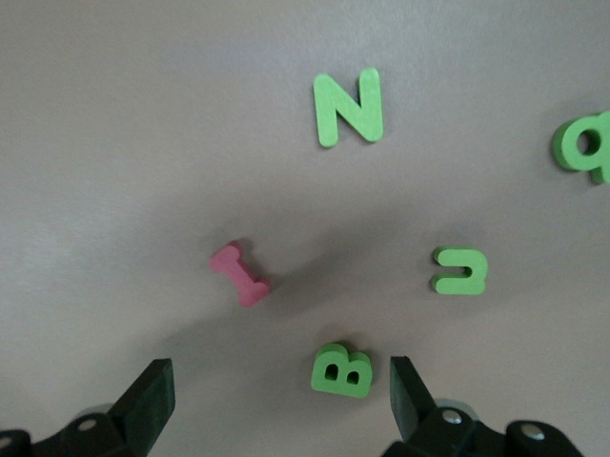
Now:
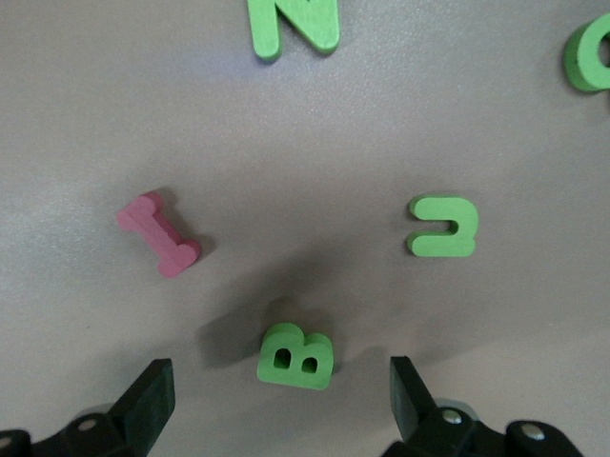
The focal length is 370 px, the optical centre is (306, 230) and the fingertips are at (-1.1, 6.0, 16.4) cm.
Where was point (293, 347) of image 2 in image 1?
[340, 363]
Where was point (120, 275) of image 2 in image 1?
[207, 304]
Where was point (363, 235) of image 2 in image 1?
[397, 276]
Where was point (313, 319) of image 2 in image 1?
[356, 341]
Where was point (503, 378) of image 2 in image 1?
[511, 392]
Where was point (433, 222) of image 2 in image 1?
[452, 267]
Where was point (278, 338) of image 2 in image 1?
[328, 355]
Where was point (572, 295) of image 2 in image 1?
[565, 325]
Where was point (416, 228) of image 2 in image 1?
[438, 271]
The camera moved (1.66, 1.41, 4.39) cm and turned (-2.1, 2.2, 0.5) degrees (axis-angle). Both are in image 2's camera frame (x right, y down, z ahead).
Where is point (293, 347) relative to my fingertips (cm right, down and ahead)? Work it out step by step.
In image 1: (340, 363)
Lens distortion: small
Corrected for the turn = (340, 363) rotated by (2.1, -2.2, -0.5) degrees = (326, 347)
Disparity in x = 326 - 293 = 33 px
Pixels from centre = 326 - 306 = 20 px
Depth = (focal length · move right - pixels from centre · move ahead) / disparity = (370 · 1.66 - 20 · 4.39) / 33 = (614.2 - 87.8) / 33 = 526.4 / 33 = 16.0 cm
Right of the camera = (x - centre x) · depth / focal length = (293 - 306) · 16.0 / 370 = -0.6 cm
Down from the camera = (y - centre y) · depth / focal length = (347 - 230) · 16.0 / 370 = 5.1 cm
Offset = (right, down, depth) - fingertips = (-0.6, 5.1, 16.0) - (-1.1, 6.0, 16.4) = (0.5, -0.9, -0.4) cm
Between the fingers? yes
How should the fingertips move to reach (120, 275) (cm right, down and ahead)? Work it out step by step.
In image 1: (207, 304)
Lens distortion: small
Corrected for the turn = (207, 304) rotated by (2.1, -2.2, -0.5) degrees = (193, 292)
Disparity in x = 193 - 120 = 73 px
Pixels from centre = 193 - 306 = -113 px
Depth = (focal length · move right - pixels from centre · move ahead) / disparity = (370 · 1.66 - (-113) · 4.39) / 73 = (614.2 - (-496.07)) / 73 = 1110.27 / 73 = 15.2 cm
Right of the camera = (x - centre x) · depth / focal length = (120 - 306) · 15.2 / 370 = -7.6 cm
Down from the camera = (y - centre y) · depth / focal length = (275 - 230) · 15.2 / 370 = 1.8 cm
Offset = (right, down, depth) - fingertips = (-7.6, 1.8, 15.2) - (-1.1, 6.0, 16.4) = (-6.5, -4.2, -1.2) cm
Between the fingers? no
